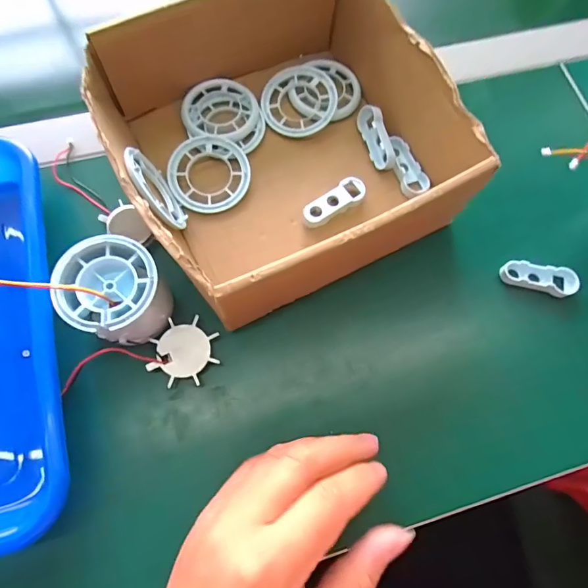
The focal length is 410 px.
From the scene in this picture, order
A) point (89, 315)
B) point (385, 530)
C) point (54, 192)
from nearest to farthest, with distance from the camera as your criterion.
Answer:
point (385, 530) → point (89, 315) → point (54, 192)

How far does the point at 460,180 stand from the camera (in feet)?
0.760

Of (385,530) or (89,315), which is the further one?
(89,315)

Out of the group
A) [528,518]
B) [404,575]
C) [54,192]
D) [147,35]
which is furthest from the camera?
[528,518]

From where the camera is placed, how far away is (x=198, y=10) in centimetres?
28.3

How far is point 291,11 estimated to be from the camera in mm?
305

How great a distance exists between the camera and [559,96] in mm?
363

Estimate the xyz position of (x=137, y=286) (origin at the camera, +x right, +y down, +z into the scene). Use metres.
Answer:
(-0.087, -0.004, 0.231)

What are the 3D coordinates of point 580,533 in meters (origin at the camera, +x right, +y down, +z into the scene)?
(0.593, 0.496, 0.855)

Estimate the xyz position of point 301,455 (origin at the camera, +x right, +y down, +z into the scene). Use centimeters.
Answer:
(0.4, 7.7, 19.7)

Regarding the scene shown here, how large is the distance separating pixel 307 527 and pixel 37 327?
182 mm

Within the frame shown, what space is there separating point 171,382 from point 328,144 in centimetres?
20.6

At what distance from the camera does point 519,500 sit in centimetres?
93.7

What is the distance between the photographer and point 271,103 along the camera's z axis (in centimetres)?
31.9

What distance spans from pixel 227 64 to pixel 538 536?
1.095 m

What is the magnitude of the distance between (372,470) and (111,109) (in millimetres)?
283

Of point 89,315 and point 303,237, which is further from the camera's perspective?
point 303,237

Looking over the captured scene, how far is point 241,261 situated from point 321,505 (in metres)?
0.162

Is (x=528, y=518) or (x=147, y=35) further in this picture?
(x=528, y=518)

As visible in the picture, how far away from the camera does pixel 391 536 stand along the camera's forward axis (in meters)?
0.197

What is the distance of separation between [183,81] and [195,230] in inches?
4.74

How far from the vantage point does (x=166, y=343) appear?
0.259 m

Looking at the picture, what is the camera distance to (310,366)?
0.268 meters
